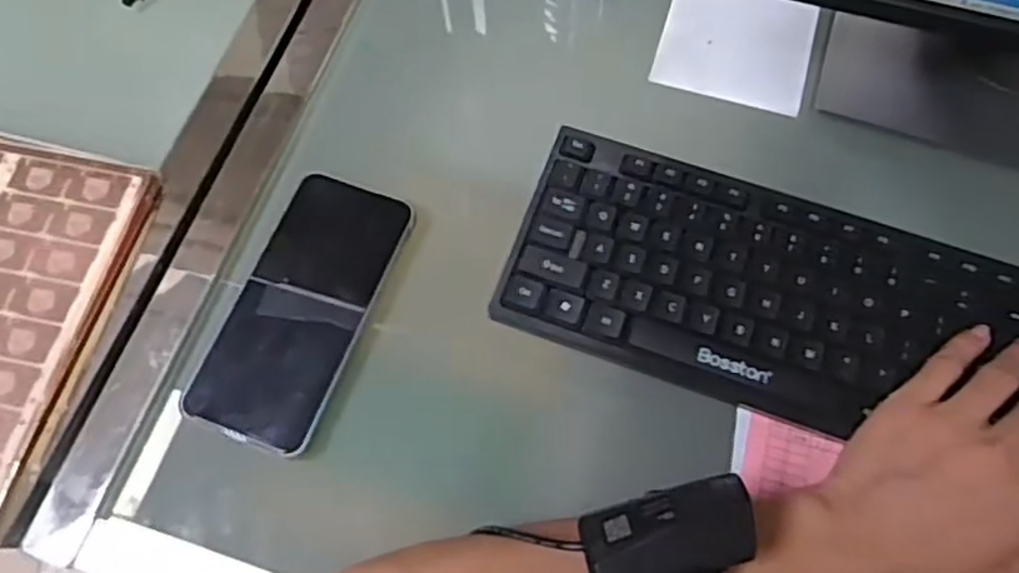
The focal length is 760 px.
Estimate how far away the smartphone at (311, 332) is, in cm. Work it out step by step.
Edge pixels: (354, 185), (236, 437)
Actual span across the line of sight ≈ 15.8 cm
Span in pixels = √((354 − 236)² + (437 − 185)²) = 278 px
Distance from the camera = focal length × actual span / span in pixels = 760 × 15.8 / 278 = 43.2 cm
